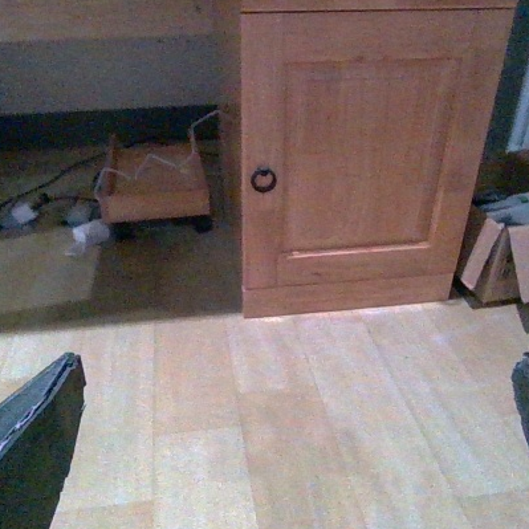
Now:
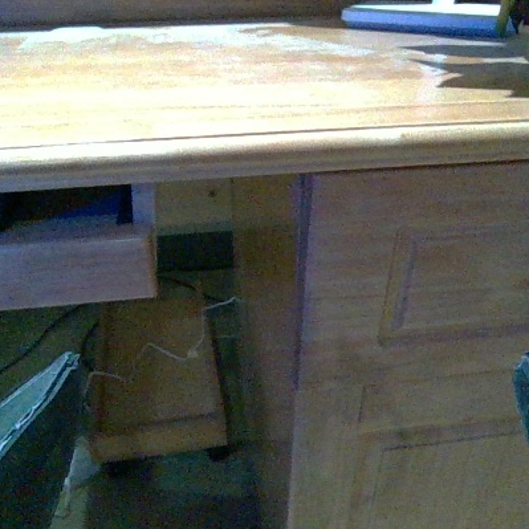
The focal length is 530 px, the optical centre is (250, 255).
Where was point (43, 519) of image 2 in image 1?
on the gripper
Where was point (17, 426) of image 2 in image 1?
on the gripper
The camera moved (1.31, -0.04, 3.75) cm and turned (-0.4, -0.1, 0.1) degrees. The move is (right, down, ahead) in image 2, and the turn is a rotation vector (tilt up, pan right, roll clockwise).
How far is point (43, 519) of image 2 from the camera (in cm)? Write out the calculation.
Same point in image 1: it moves with the camera, so can't triangulate
Depth by eye ~ 8.5 cm
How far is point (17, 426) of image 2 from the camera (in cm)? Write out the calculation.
Same point in image 1: it moves with the camera, so can't triangulate
Depth by eye ~ 7.7 cm
